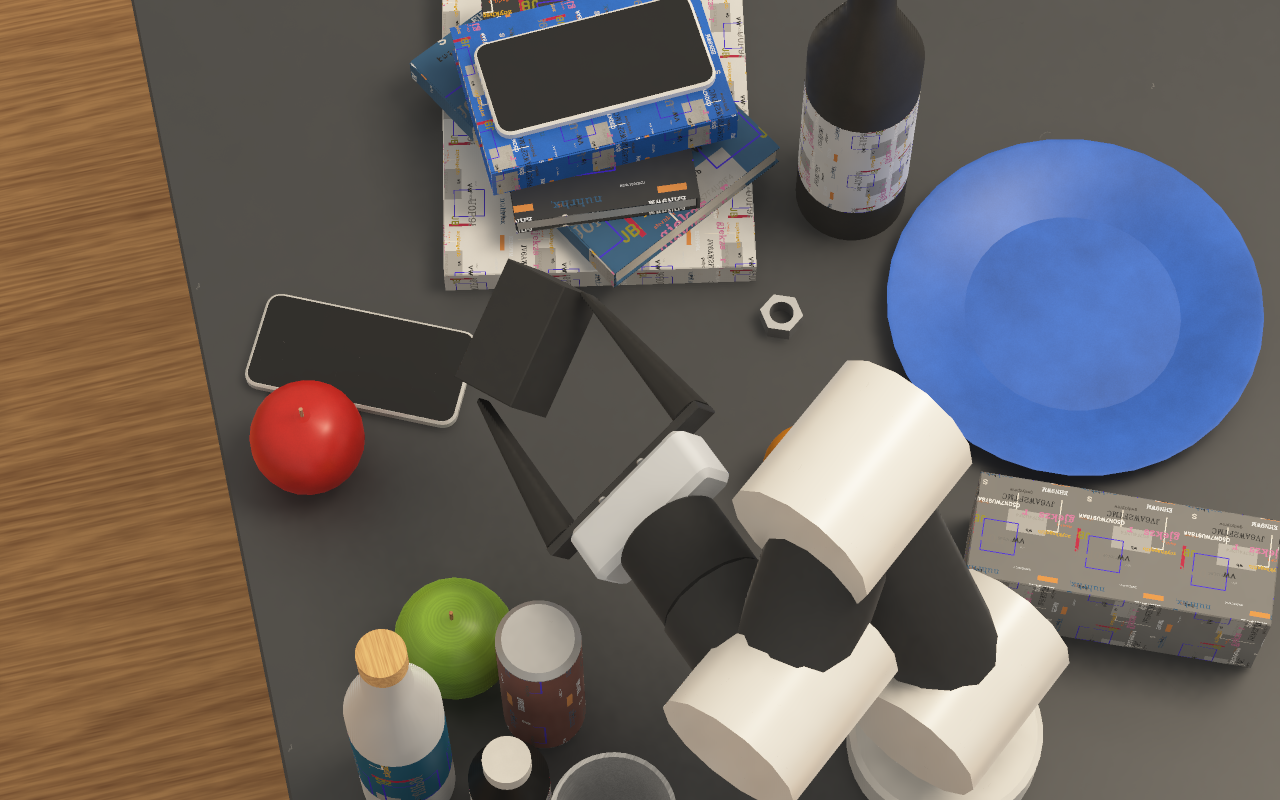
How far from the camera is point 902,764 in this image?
197.8 cm

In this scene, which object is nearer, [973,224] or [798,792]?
[798,792]

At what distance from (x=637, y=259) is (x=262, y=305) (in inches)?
10.24

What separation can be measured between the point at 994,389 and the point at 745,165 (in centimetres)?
22.9

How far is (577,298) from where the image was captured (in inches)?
77.94

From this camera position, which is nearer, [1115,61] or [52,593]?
[1115,61]

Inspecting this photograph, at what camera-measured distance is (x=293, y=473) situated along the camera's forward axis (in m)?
2.092

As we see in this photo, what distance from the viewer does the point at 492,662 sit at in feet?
6.673

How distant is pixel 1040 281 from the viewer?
7.224 ft

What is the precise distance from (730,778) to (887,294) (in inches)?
17.27

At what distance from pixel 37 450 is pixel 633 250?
87.0 cm

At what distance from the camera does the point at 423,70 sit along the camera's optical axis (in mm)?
2229

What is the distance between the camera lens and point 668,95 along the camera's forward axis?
2.159 meters

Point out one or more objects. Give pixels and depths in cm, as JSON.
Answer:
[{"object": "phone", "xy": [594, 67], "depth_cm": 216.6}, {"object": "box", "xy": [525, 339], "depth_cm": 197.3}]

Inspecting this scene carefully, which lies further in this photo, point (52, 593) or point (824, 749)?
point (52, 593)

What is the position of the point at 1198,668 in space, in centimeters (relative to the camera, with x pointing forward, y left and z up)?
(208.7, -36.3, -17.5)

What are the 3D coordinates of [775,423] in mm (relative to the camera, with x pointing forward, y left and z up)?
(2162, -91, -16)

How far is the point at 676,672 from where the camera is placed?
6.849 feet
